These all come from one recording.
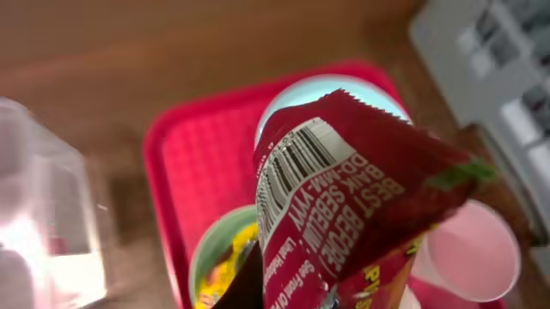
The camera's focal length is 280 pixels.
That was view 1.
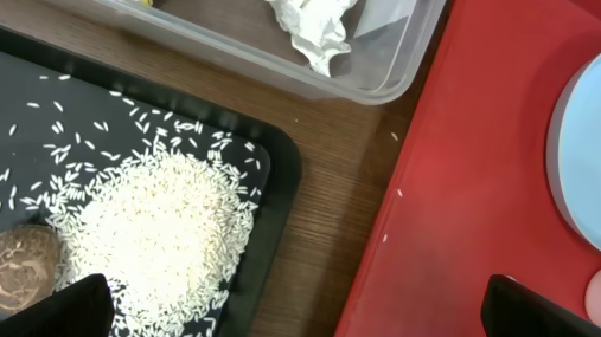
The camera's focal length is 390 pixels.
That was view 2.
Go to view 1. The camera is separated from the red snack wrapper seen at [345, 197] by 5.0 centimeters.
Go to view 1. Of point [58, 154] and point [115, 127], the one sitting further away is point [115, 127].
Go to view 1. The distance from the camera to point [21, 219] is 27.5 centimeters.
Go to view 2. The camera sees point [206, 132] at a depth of 24.1 centimeters.
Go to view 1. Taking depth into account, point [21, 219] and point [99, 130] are 11.3 centimeters apart.
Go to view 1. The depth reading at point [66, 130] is 30.7 centimeters.
